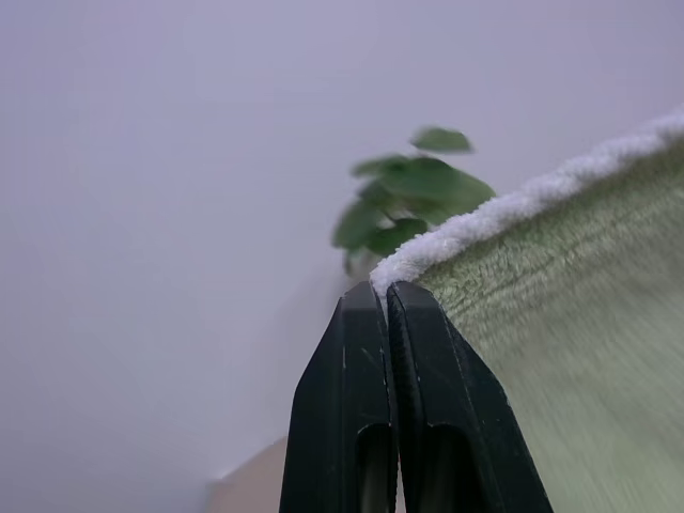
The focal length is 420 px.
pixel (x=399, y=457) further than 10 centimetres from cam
No

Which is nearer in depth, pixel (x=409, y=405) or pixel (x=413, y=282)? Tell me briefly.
Of pixel (x=413, y=282) and pixel (x=409, y=405), the one nearer the lens is pixel (x=409, y=405).

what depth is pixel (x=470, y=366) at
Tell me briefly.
The depth of pixel (x=470, y=366) is 6.8 centimetres.

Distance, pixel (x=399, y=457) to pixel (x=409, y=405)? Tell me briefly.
From pixel (x=399, y=457) to pixel (x=409, y=405) it is 1.0 centimetres.

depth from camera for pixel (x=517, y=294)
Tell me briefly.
Pixel (x=517, y=294) appears at a camera distance of 10.7 centimetres.

